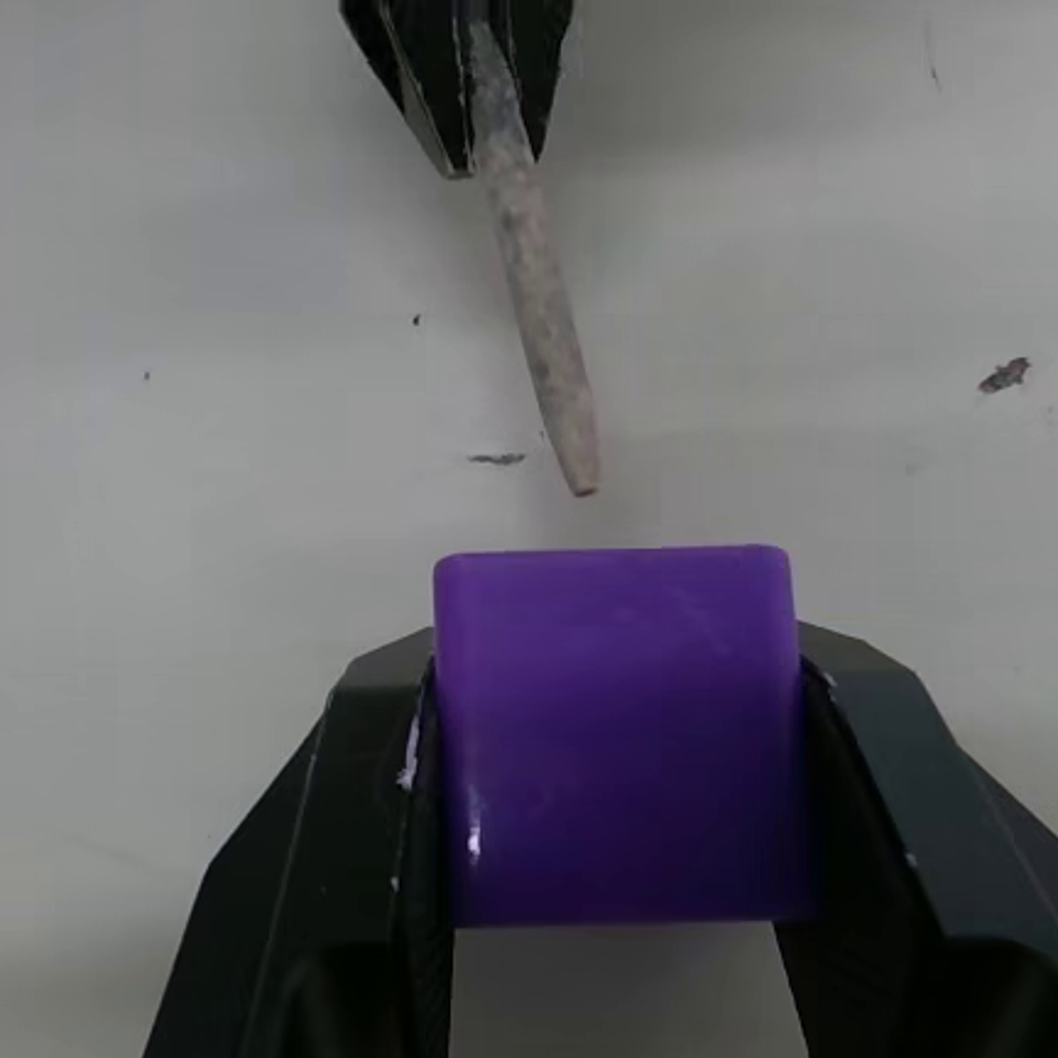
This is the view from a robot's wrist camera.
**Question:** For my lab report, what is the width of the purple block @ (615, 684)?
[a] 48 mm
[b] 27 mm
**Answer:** [b]

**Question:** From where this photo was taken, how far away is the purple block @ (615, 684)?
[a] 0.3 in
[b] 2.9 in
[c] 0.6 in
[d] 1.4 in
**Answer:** [b]

